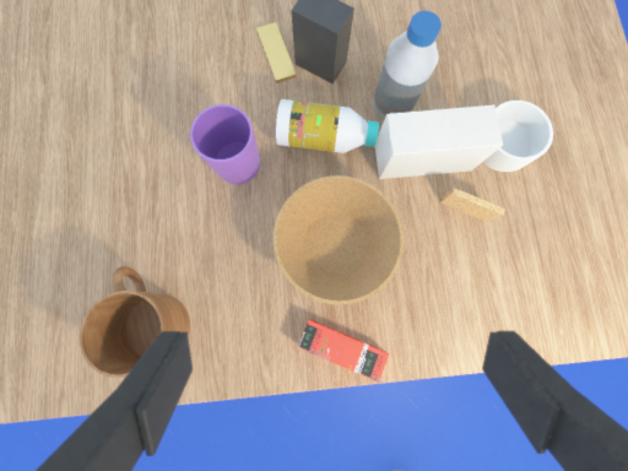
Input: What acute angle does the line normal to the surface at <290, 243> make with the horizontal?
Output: 29 deg
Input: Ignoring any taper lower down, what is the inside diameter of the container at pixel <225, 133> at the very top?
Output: 61 mm
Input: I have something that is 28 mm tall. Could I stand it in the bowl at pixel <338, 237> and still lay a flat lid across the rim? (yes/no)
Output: yes
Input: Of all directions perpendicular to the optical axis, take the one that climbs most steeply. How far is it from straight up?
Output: 79 deg
